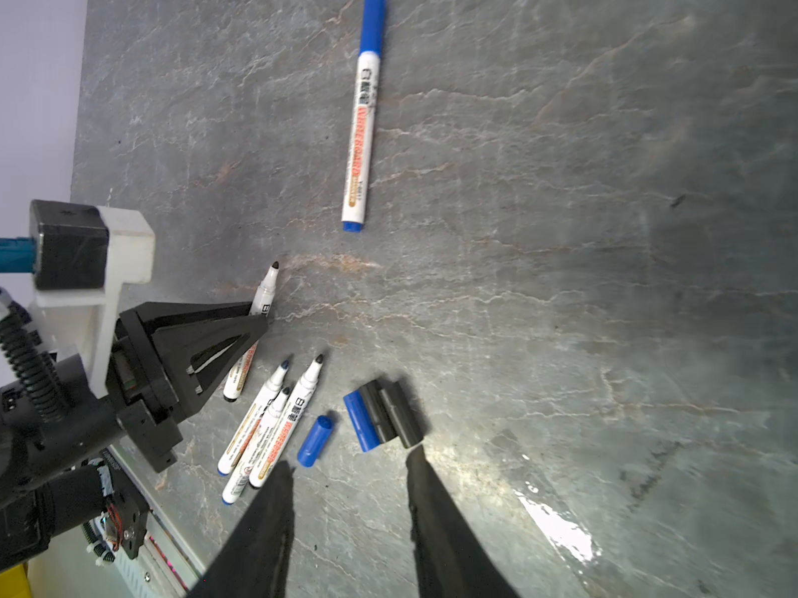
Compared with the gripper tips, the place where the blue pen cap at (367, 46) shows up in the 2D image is higher.
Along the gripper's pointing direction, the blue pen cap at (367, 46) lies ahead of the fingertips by 18.8 cm.
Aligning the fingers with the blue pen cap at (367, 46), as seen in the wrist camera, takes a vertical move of 11.9 cm up.
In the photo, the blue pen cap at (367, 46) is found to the right of the gripper.
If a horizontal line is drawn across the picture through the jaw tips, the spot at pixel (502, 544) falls below it.
